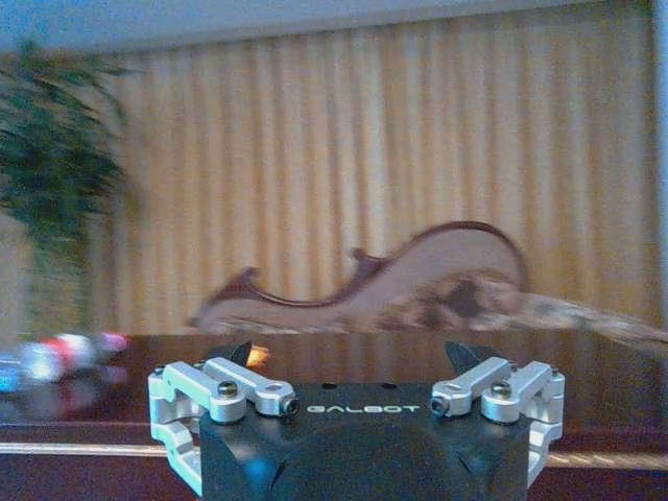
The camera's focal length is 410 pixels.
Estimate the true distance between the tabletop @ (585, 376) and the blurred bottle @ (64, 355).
0.78 metres
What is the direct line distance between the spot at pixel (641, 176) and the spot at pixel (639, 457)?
2.61 metres
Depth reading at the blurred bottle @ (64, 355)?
0.65 metres
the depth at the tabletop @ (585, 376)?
0.56 metres
